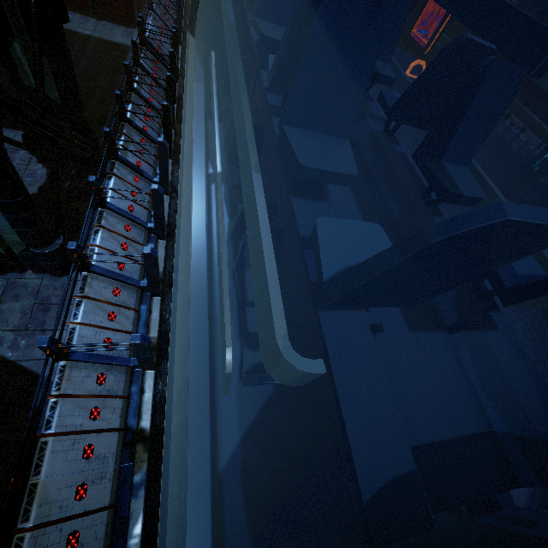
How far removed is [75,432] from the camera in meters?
2.94

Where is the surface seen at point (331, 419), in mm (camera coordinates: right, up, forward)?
(647, -1634, 3066)

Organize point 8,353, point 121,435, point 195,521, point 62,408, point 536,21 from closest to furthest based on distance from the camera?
point 195,521 → point 536,21 → point 62,408 → point 121,435 → point 8,353

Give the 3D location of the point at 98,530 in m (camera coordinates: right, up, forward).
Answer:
(-1.78, -2.60, 2.78)

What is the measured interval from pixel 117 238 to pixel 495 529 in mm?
5312

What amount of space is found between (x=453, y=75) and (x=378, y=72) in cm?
106

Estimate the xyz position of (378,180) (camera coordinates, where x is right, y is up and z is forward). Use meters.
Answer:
(1.03, 0.92, 2.70)

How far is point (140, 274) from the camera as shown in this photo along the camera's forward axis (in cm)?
443

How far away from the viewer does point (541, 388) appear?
171 centimetres

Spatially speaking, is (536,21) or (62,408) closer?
(536,21)

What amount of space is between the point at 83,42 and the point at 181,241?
24.1ft

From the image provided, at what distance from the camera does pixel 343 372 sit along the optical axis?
137cm

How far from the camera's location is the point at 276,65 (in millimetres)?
2072

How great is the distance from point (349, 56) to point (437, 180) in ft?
3.61

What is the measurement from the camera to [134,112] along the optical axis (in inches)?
216

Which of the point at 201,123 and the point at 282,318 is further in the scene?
the point at 201,123

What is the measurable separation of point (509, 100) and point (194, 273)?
9.58ft

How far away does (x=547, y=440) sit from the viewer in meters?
1.51

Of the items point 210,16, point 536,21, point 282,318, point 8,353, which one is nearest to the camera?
point 282,318

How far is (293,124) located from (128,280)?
3417mm

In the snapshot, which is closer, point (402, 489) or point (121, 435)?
point (402, 489)

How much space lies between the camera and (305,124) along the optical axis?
6.15ft

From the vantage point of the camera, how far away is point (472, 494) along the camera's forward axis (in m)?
1.40
